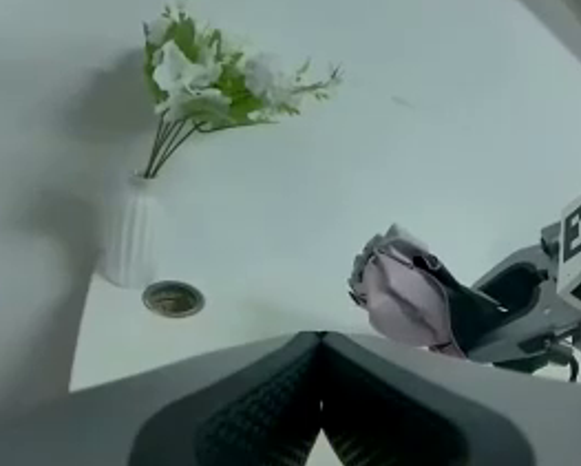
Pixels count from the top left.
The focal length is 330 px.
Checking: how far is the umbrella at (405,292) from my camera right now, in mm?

Approx. 265 mm

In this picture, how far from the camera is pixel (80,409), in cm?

Approx. 6.9 cm

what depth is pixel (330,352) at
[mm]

Approx. 105 mm

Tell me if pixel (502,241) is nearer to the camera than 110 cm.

Yes

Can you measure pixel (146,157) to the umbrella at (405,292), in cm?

Approx. 31.7 cm

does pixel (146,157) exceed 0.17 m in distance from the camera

Yes

